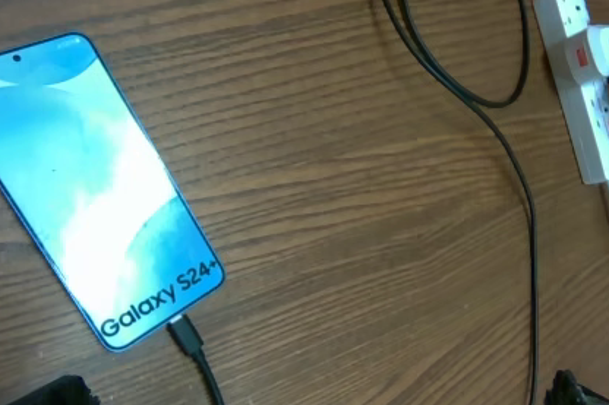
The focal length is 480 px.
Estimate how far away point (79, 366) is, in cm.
24.2
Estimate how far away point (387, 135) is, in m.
0.365
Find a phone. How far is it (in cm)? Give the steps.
Pixel: (35, 101)
Edges: (4, 51), (175, 315)
Apparent size = √((175 - 4)² + (315 - 51)²) = 315 px
Real size ≈ 15.7 cm
Distance from the camera = focal length · real size / apparent size = 480 · 15.7 / 315 = 23.9 cm
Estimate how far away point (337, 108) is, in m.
0.344
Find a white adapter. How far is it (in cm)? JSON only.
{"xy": [589, 57], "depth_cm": 44.5}
